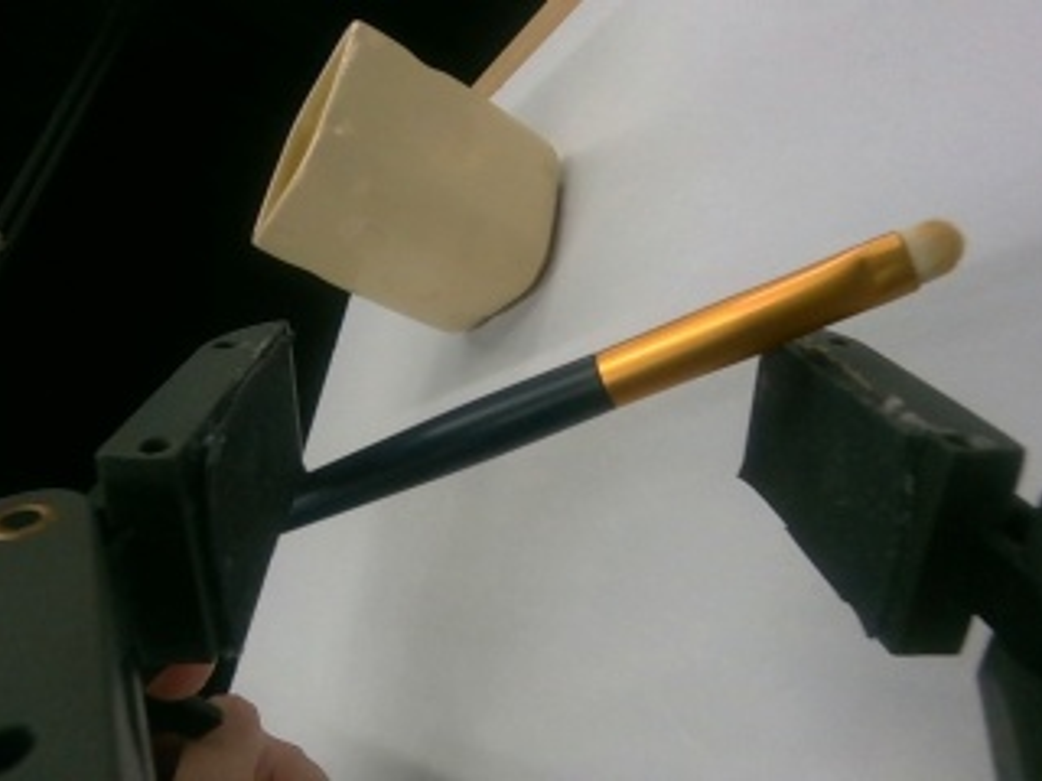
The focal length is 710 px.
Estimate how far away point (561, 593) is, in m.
0.22
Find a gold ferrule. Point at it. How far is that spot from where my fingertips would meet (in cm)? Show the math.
Where the fingertips would meet: pixel (530, 431), depth ≈ 11.2 cm
Gold ferrule: pixel (858, 281), depth ≈ 8.2 cm
Ahead = object depth − fingertip depth = 8.2 − 11.2 = -3.0 cm
Right of the fingertips ≈ 3.6 cm
Down from the fingertips ≈ -1.9 cm
Total distance = √(ahead² + right² + down²) = √((-3.0)² + 3.6² + (-1.9)²) = 5.1 cm
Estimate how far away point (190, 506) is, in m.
0.08
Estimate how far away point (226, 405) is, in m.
0.09
